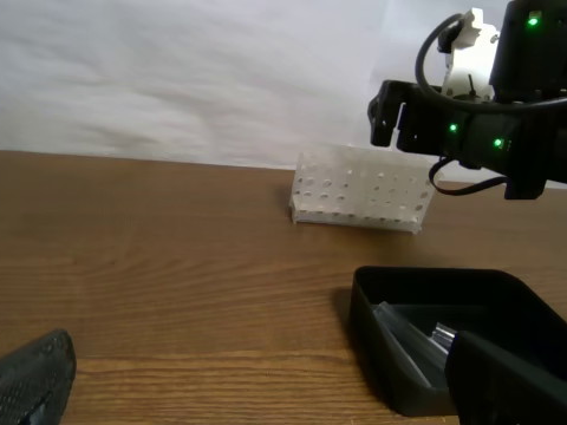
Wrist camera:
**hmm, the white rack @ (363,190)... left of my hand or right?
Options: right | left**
right

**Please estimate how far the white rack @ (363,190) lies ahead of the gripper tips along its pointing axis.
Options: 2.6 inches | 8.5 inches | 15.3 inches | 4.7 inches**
15.3 inches

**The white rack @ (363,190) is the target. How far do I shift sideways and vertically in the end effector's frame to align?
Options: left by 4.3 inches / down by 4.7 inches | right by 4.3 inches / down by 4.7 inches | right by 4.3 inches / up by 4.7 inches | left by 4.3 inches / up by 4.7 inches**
right by 4.3 inches / down by 4.7 inches

